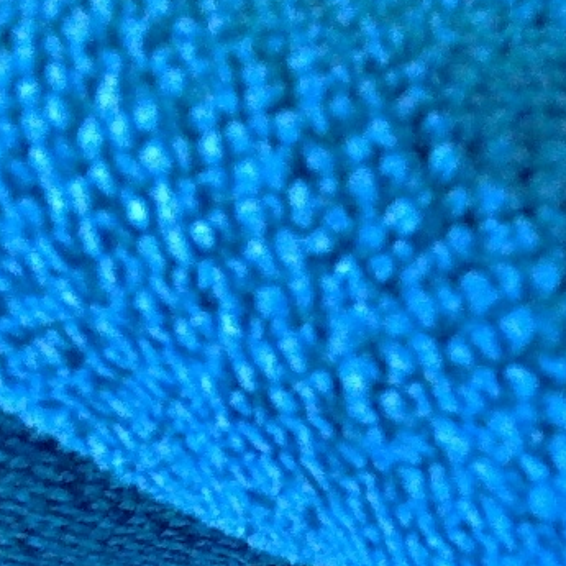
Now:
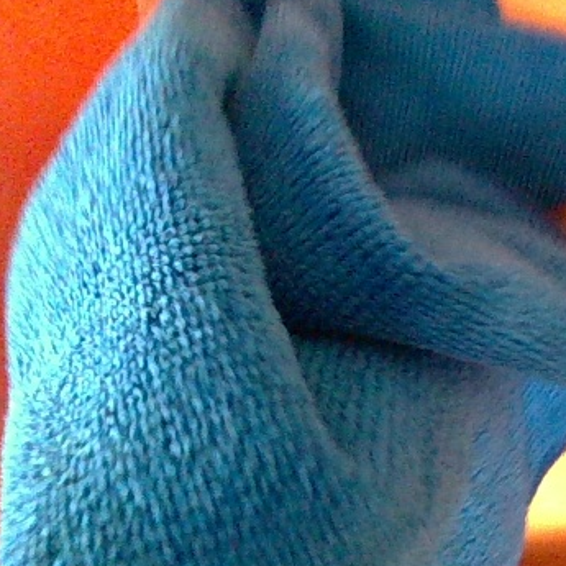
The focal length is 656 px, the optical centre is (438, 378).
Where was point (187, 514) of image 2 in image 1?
moved
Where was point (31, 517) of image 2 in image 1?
out of view
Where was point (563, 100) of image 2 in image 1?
out of view
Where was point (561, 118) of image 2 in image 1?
out of view
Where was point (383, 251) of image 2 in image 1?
moved
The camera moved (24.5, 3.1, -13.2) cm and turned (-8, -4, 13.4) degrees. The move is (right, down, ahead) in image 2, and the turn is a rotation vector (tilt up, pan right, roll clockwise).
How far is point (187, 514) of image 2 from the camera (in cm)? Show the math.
In image 1: it moved, so can't triangulate
Depth by eye: about 6.6 cm
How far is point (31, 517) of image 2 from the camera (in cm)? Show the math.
In image 1: out of view, so can't triangulate
Depth by eye: about 6.7 cm
